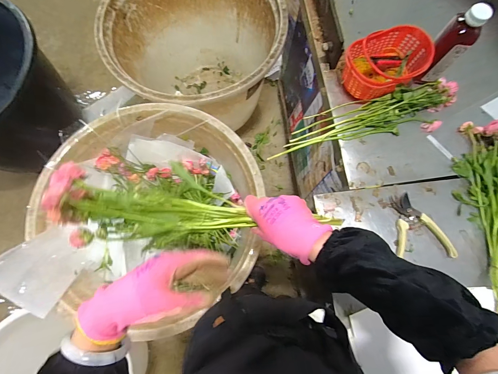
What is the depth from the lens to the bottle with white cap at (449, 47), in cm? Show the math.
Edge pixels: (489, 2), (417, 83)
Actual size parallel to the image plane ≈ 25.2 cm
Apparent size = √((489 - 417)² + (83 - 2)²) = 108 px
Focal length ≈ 270 px
Depth = focal length · actual size / apparent size = 270 · 25.2 / 108 = 63.0 cm
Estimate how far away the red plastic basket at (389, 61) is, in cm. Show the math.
Edge pixels: (342, 83), (431, 38)
Actual size parallel to the image plane ≈ 25.2 cm
Apparent size = √((431 - 342)² + (83 - 38)²) = 100 px
Depth = focal length · actual size / apparent size = 270 · 25.2 / 100 = 68.0 cm
